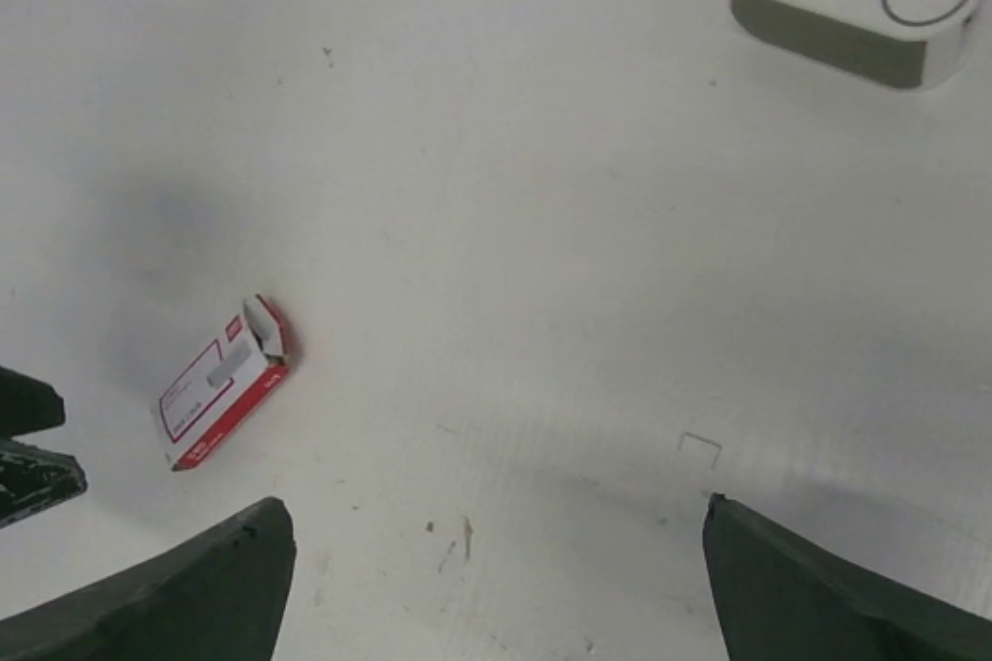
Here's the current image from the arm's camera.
How far into the scene is the red-and-white box at [243, 363], counting from the camera (centimetres)? Reply in plain English.
The camera sees the red-and-white box at [243, 363] at a depth of 29.6 centimeters.
The red-and-white box at [243, 363]: how long (centimetres)? Reply in plain English.
From one end to the other, the red-and-white box at [243, 363] is roughly 7.7 centimeters.
